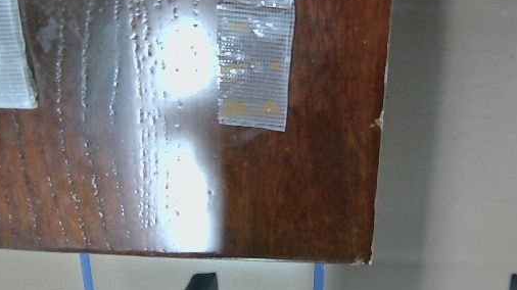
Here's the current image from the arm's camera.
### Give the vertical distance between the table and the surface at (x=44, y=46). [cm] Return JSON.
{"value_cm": 20.1}

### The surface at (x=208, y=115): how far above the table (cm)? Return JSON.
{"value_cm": 20.1}

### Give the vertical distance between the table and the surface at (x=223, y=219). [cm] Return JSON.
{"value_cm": 20.1}

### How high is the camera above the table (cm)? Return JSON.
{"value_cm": 40.8}

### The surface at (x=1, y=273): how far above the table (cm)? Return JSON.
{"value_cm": 0.0}

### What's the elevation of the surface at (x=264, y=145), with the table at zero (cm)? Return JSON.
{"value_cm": 20.2}

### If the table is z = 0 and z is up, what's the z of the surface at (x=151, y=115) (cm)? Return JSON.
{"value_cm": 20.1}

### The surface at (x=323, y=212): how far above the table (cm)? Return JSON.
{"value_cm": 20.2}

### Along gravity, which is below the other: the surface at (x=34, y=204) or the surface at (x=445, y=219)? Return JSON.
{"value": "surface at (x=445, y=219)"}

